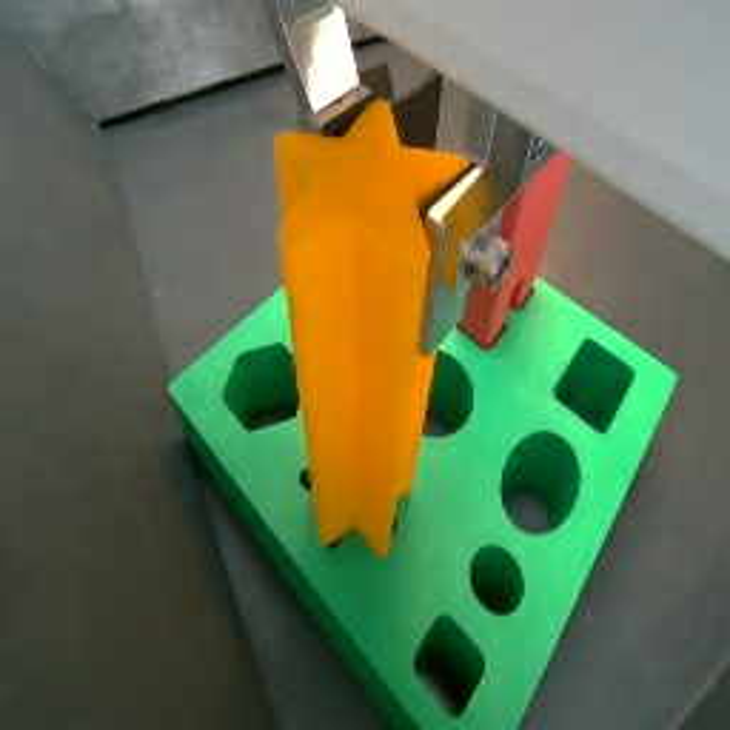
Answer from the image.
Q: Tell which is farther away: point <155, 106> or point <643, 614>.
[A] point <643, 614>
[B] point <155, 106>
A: [B]
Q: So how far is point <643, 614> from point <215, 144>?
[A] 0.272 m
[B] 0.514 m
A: [B]
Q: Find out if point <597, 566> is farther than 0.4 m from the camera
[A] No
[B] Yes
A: [A]
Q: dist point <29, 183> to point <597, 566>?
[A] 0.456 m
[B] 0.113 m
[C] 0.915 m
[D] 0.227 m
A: [A]
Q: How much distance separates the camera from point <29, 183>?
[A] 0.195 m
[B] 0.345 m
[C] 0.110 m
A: [B]
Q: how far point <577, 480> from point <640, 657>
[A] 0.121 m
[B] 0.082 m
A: [B]
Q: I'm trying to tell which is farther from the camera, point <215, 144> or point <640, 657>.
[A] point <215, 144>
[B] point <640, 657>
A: [A]
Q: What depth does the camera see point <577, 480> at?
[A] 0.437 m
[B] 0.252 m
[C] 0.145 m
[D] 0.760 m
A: [B]
